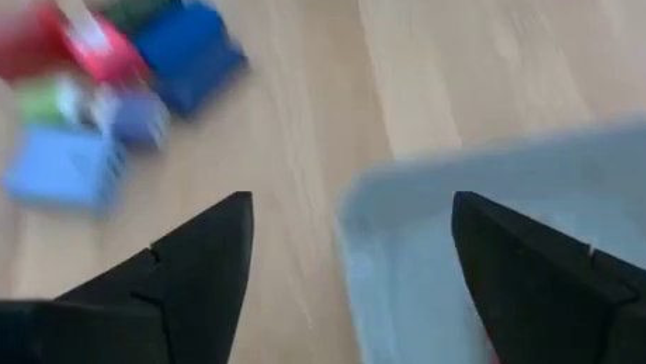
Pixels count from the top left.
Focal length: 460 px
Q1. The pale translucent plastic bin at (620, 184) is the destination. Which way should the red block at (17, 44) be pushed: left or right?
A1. Right.

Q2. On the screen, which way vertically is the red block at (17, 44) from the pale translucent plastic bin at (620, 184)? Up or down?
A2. Up.

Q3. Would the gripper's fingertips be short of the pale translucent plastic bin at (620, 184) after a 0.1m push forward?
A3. Yes.

